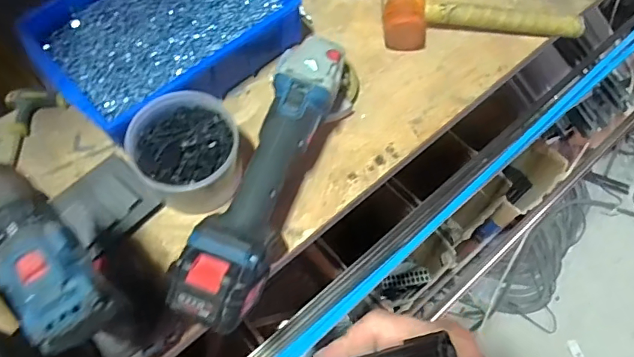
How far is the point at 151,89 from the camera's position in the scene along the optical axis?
0.55m

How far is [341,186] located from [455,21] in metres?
0.30

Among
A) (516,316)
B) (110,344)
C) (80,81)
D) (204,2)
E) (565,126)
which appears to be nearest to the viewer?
(110,344)

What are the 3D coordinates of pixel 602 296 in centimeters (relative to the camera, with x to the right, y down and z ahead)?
(86.2, 35.6, 144.2)

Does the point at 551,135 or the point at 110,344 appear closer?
the point at 110,344

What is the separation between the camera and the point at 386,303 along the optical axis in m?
0.94

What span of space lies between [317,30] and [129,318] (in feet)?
1.52

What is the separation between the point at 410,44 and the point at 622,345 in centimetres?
125.0

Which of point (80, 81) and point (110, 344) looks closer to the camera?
point (110, 344)

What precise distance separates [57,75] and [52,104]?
0.09 metres

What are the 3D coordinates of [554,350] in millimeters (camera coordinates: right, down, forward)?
(691, 502, 1391)

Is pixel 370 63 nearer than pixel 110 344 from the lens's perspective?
No

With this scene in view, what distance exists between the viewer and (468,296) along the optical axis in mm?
1410

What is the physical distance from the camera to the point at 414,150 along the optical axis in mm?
612

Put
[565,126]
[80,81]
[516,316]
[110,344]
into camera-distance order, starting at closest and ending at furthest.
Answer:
[110,344] < [80,81] < [565,126] < [516,316]

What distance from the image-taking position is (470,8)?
66.7 cm

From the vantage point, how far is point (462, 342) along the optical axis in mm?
264

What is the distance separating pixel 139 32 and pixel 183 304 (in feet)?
1.17

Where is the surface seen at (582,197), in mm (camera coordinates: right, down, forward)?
(876, 64, 1574)

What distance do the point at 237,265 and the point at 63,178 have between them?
0.29 meters

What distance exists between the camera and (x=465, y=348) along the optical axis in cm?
26.3

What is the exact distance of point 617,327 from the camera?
1.40 metres

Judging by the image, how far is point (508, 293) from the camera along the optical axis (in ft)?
4.64
